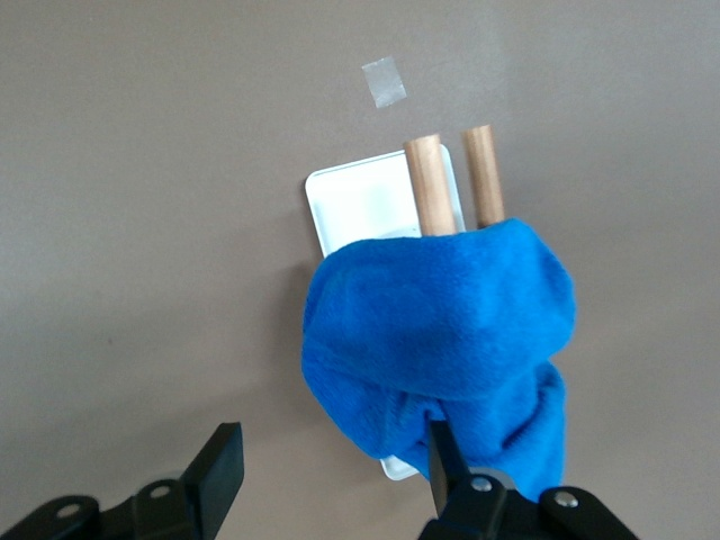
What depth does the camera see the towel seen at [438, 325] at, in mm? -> 186
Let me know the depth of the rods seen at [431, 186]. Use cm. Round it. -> 18
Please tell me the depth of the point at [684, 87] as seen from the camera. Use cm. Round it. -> 36
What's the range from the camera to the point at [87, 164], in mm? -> 261
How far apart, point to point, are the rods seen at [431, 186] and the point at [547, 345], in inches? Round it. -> 4
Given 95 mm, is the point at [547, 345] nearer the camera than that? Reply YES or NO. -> NO
